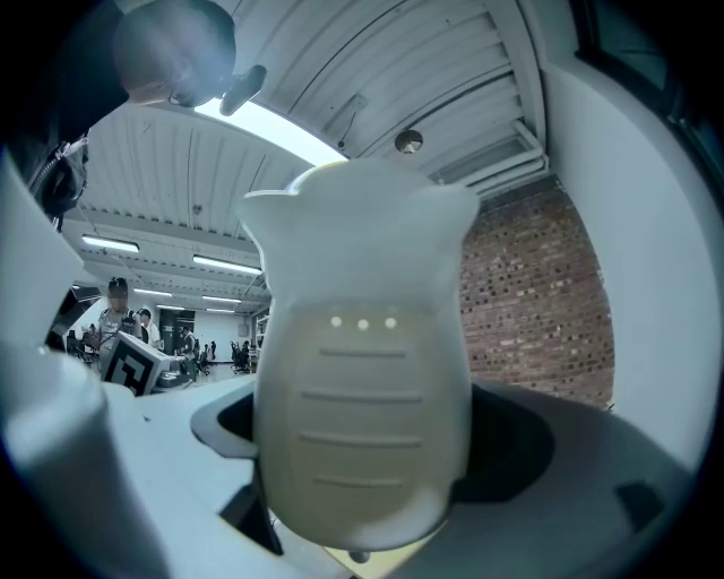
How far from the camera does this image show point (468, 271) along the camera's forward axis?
1.54m

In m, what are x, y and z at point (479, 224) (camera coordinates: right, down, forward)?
(1.172, -0.679, 1.495)

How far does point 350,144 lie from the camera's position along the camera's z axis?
3.946 ft

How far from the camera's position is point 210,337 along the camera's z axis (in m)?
3.82

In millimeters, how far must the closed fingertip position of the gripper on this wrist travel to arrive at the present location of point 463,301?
1744

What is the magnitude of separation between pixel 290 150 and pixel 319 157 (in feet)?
0.69

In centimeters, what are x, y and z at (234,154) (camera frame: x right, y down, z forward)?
(-116.1, -121.8, 105.4)

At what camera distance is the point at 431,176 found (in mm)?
1587

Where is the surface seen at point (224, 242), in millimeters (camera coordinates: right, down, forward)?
(-2042, -700, 2025)

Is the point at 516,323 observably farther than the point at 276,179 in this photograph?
No

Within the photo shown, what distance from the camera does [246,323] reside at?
4.66 m

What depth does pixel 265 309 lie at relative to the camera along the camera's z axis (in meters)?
4.38

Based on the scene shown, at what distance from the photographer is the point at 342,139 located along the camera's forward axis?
3.780ft

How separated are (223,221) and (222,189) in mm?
575

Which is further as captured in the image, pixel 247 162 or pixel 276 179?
pixel 276 179

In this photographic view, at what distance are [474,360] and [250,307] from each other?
5367 millimetres

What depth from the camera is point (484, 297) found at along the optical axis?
1.41 metres

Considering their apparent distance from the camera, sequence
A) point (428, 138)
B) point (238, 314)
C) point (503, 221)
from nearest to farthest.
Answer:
point (428, 138) → point (503, 221) → point (238, 314)

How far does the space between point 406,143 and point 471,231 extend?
1.12 meters

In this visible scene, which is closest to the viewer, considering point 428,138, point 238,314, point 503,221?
point 428,138

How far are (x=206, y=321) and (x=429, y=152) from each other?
6.16 metres

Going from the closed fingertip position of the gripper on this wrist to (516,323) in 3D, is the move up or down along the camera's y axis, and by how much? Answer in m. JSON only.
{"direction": "down", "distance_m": 0.238}

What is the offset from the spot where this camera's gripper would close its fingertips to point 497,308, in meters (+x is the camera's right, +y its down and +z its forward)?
(1.208, 0.107, 1.211)

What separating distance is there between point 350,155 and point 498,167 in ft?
4.28

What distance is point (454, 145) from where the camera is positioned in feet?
3.93

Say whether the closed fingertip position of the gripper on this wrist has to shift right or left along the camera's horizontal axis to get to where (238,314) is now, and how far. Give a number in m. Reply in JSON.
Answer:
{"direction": "left", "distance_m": 3.910}

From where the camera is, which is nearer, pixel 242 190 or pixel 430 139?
pixel 430 139
